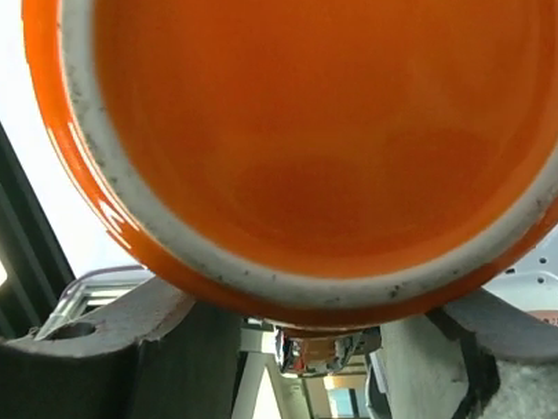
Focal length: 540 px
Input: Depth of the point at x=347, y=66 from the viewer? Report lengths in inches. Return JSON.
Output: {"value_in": 3.0}
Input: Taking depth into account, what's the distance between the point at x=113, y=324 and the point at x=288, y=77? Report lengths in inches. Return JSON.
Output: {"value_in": 1.7}
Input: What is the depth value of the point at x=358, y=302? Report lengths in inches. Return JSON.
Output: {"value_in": 3.1}
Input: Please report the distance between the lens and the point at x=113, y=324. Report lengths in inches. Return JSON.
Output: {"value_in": 3.2}
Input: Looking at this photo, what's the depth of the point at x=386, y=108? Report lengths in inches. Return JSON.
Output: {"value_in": 3.1}
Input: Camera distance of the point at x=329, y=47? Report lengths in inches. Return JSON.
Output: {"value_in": 2.9}
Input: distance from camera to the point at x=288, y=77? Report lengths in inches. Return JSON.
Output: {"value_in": 3.0}
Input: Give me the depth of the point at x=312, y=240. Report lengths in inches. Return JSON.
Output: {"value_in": 3.2}
